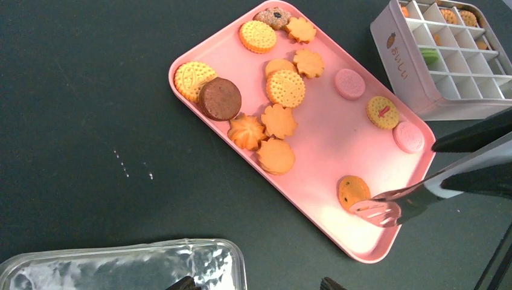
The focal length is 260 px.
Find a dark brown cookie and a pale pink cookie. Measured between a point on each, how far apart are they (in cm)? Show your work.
Dark brown cookie: at (219, 95), depth ~ 26.7 cm
Pale pink cookie: at (407, 135), depth ~ 34.6 cm
Offset in the image plane ~ 24.1 cm
Depth offset = 34.6 - 26.7 = 7.9 cm
Distance = sqrt(offset in the image plane**2 + depth offset**2) = sqrt(24.1**2 + 7.9**2) = 25.4 cm
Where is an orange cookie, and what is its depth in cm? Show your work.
Pixel: (258, 37)
Edges: (240, 28), (275, 45)
Size in the image = sqrt((275 - 240)**2 + (45 - 28)**2) = 39 px
True size ~ 4.8 cm
Depth = focal length * true size / size in the image = 260 * 4.8 / 39 = 32.0 cm
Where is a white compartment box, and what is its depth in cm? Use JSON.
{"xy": [457, 89], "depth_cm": 37.1}
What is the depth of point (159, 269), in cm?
21.7
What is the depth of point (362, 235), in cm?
28.3
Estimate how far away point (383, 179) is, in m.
0.317
